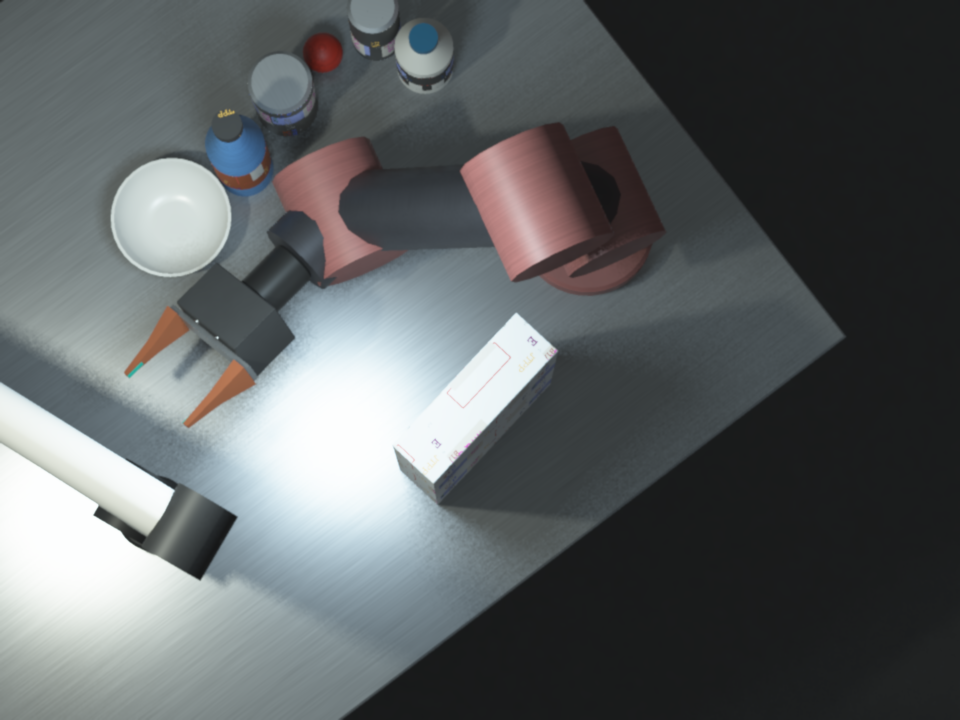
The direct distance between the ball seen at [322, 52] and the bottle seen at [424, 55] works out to 13 centimetres.
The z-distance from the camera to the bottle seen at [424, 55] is 293 centimetres.
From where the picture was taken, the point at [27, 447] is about 256 centimetres away.
